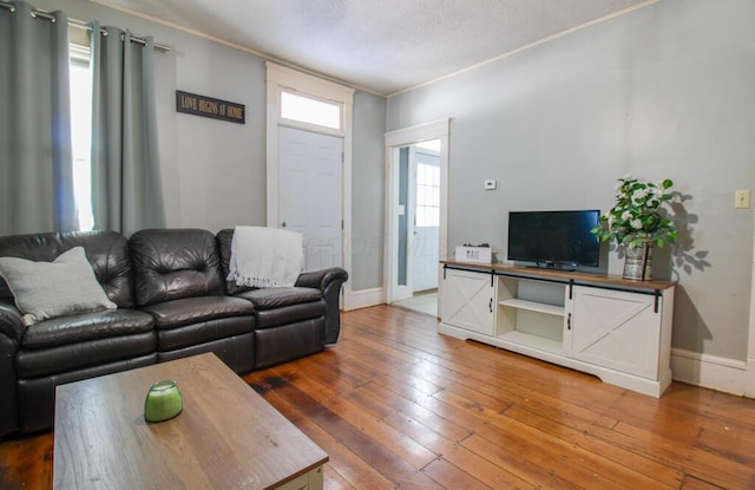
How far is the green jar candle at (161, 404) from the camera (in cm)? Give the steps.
Edges: (163, 380), (163, 421)
Real size: about 14.3 cm
Size in the image = 421 - 380 = 41 px
Focal length: about 370 px
Distance from the camera = focal length * real size / size in the image = 370 * 14.3 / 41 = 129.0 cm
